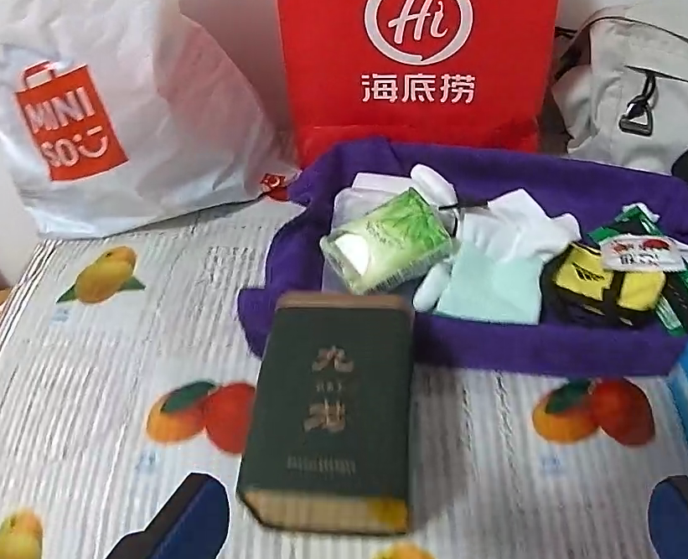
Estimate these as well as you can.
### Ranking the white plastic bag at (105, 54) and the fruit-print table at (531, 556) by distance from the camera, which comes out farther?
the white plastic bag

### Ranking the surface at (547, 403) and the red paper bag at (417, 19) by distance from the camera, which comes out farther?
the red paper bag at (417, 19)

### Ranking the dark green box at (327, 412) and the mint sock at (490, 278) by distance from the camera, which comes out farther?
the mint sock

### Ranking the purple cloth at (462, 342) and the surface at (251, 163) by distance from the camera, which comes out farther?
the surface at (251, 163)

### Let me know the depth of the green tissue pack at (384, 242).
about 33.7 cm

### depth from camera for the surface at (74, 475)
about 28.7 cm

